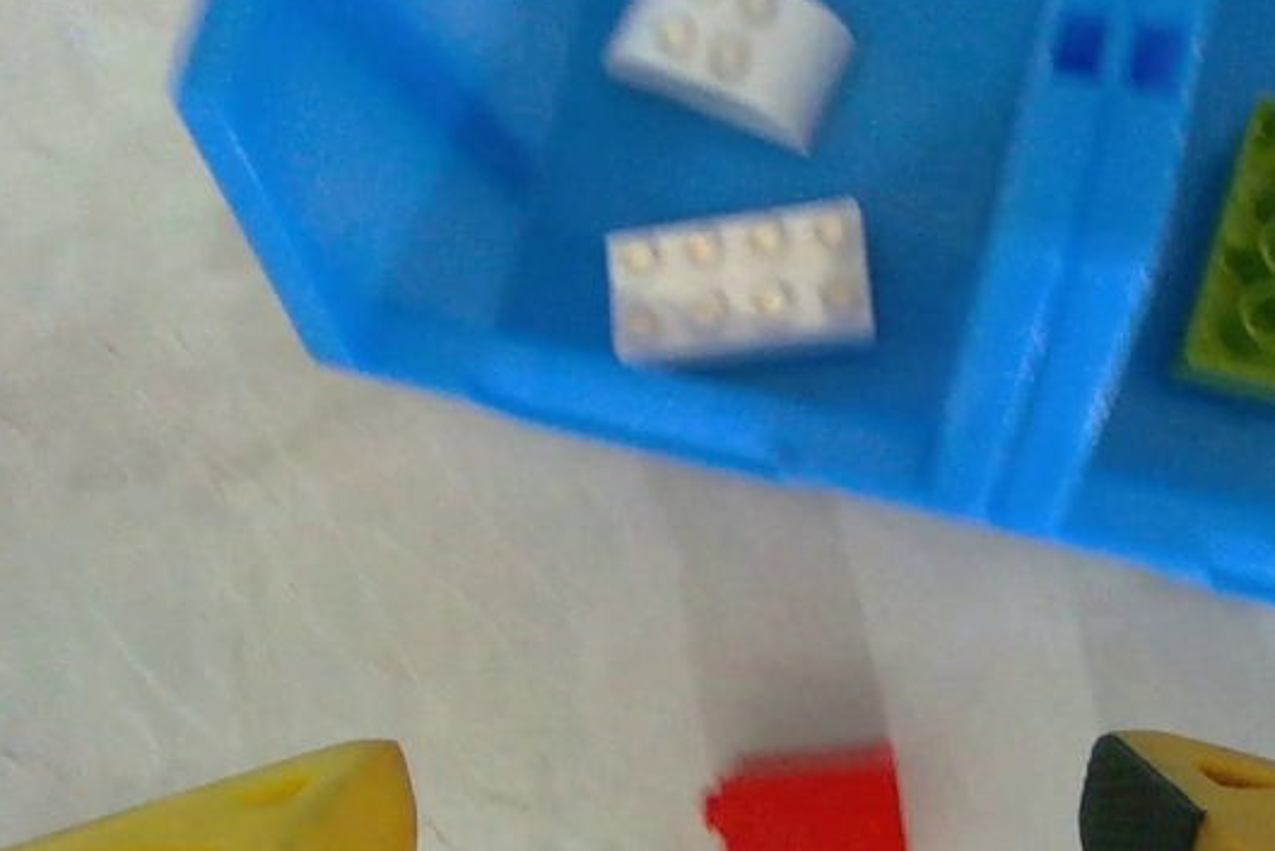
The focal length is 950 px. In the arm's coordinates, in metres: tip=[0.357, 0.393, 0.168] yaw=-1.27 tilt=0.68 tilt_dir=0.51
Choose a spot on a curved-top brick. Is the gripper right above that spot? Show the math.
Curved-top brick: at (726, 44)
Spot straight below the gripper: (847, 688)
Gap right in the picture ≈ -0.022 m
Gap up in the picture ≈ 0.161 m
Picture right, in the arm's axes = (cos(yaw), sin(yaw)) = (cos(-1.27), sin(-1.27)) = (0.296, -0.955)
Picture up, in the arm's axes = (-sin(yaw), cos(yaw)) = (0.955, 0.296)
Move = gap right × picture right + gap up × picture up = -0.022 × (0.296, -0.955) + 0.161 × (0.955, 0.296) = (0.147, 0.069) m
Target = tip + move = (0.357, 0.393) + (0.147, 0.069) = (0.504, 0.462) m
Length of the move = √(0.147² + 0.069²) = 0.162 m
Lined up (within 0.02 m)? 0.162 ≥ 0.02, so no
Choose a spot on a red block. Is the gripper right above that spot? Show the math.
Red block: at (808, 835)
Spot straight below the gripper: (847, 688)
Gap right in the picture ≈ -0.008 m
Gap up in the picture ≈ -0.029 m
Picture right, in the arm's axes = (cos(yaw), sin(yaw)) = (cos(-1.27), sin(-1.27)) = (0.296, -0.955)
Picture up, in the arm's axes = (-sin(yaw), cos(yaw)) = (0.955, 0.296)
Move = gap right × picture right + gap up × picture up = -0.008 × (0.296, -0.955) + (-0.029) × (0.955, 0.296) = (-0.030, -0.001) m
Target = tip + move = (0.357, 0.393) + (-0.030, -0.001) = (0.327, 0.392) m
Length of the move = √((-0.030)² + (-0.001)²) = 0.030 m
Lined up (within 0.02 m)? 0.030 ≥ 0.02, so no
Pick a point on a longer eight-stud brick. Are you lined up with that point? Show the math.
Longer eight-stud brick: at (743, 285)
Spot straight below the gripper: (847, 688)
Gap right in the picture ≈ -0.020 m
Gap up in the picture ≈ 0.097 m
Picture right, in the arm's axes = (cos(yaw), sin(yaw)) = (cos(-1.27), sin(-1.27)) = (0.296, -0.955)
Picture up, in the arm's axes = (-sin(yaw), cos(yaw)) = (0.955, 0.296)
Move = gap right × picture right + gap up × picture up = -0.020 × (0.296, -0.955) + 0.097 × (0.955, 0.296) = (0.087, 0.048) m
Target = tip + move = (0.357, 0.393) + (0.087, 0.048) = (0.444, 0.441) m
Length of the move = √(0.087² + 0.048²) = 0.099 m
Lined up (within 0.02 m)? 0.099 ≥ 0.02, so no
